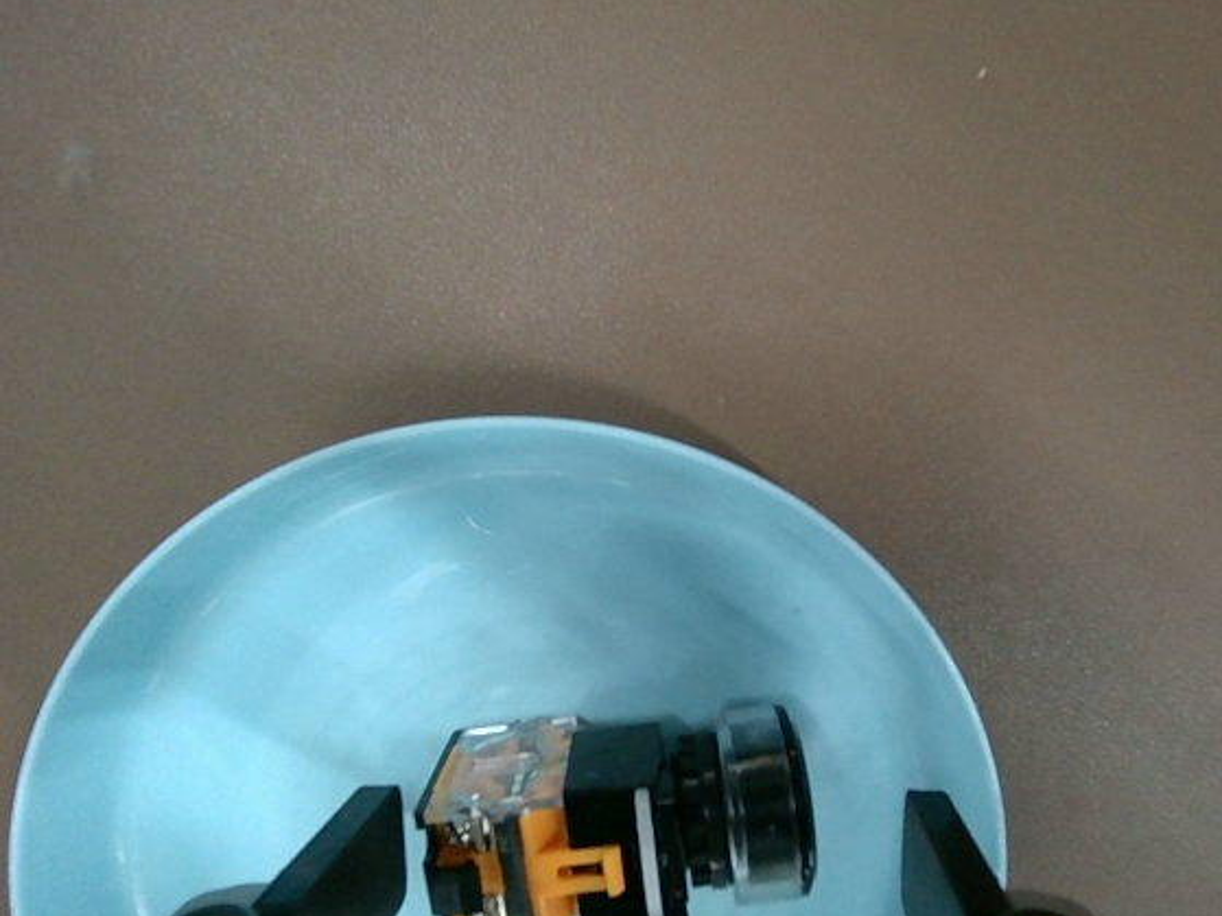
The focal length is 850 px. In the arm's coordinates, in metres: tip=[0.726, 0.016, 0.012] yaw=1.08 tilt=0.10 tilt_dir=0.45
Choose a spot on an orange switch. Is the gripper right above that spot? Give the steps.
Orange switch: at (617, 831)
Going straight down, the gripper lands at: (653, 836)
Offset right in the picture ≈ -0.006 m
Offset up in the picture ≈ 0.013 m
Picture right, in the arm's axes = (cos(yaw), sin(yaw)) = (cos(1.08), sin(1.08)) = (0.471, 0.882)
Picture up, in the arm's axes = (-sin(yaw), cos(yaw)) = (-0.882, 0.471)
Move = offset right × picture right + offset up × picture up = -0.006 × (0.471, 0.882) + 0.013 × (-0.882, 0.471) = (-0.014, 0.001) m
New position = tip + move = (0.726, 0.016) + (-0.014, 0.001) = (0.712, 0.017) m
Distance to move = √((-0.014)² + 0.001²) = 0.014 m
Lined up (within 0.02 m)? 0.014 < 0.02, so yes
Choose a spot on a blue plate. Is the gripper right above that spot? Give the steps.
Blue plate: at (263, 639)
Going straight down, the gripper lands at: (653, 836)
Offset right in the picture ≈ -0.074 m
Offset up in the picture ≈ 0.040 m
Picture right, in the arm's axes = (cos(yaw), sin(yaw)) = (cos(1.08), sin(1.08)) = (0.471, 0.882)
Picture up, in the arm's axes = (-sin(yaw), cos(yaw)) = (-0.882, 0.471)
Move = offset right × picture right + offset up × picture up = -0.074 × (0.471, 0.882) + 0.040 × (-0.882, 0.471) = (-0.070, -0.046) m
New position = tip + move = (0.726, 0.016) + (-0.070, -0.046) = (0.656, -0.030) m
Distance to move = √((-0.070)² + (-0.046)²) = 0.084 m
Lined up (within 0.02 m)? 0.084 ≥ 0.02, so no
